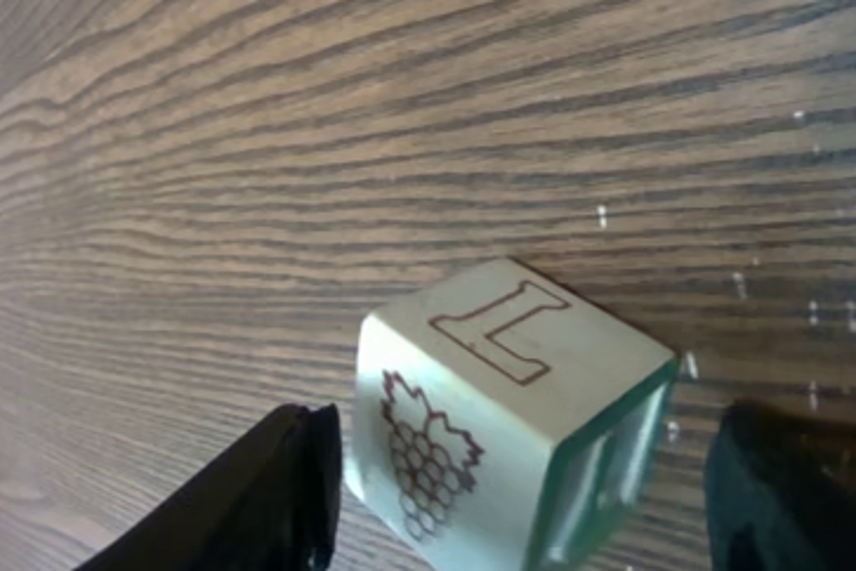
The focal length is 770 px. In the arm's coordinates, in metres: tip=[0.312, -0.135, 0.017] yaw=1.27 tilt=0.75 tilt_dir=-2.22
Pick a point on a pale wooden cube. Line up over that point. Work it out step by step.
Pale wooden cube: pixel (510, 381)
Spot straight below the gripper: (487, 453)
Gap right in the picture ≈ 0.004 m
Gap up in the picture ≈ 0.011 m
Picture right, in the arm's axes = (cos(yaw), sin(yaw)) = (cos(1.27), sin(1.27)) = (0.296, 0.955)
Picture up, in the arm's axes = (-sin(yaw), cos(yaw)) = (-0.955, 0.296)
Move = gap right × picture right + gap up × picture up = 0.004 × (0.296, 0.955) + 0.011 × (-0.955, 0.296) = (-0.009, 0.007) m
Goal = tip + move = (0.312, -0.135) + (-0.009, 0.007) = (0.303, -0.128) m
Distance to move = √((-0.009)² + 0.007²) = 0.011 m
Lined up already (within 0.02 m)? 0.011 < 0.02, so yes
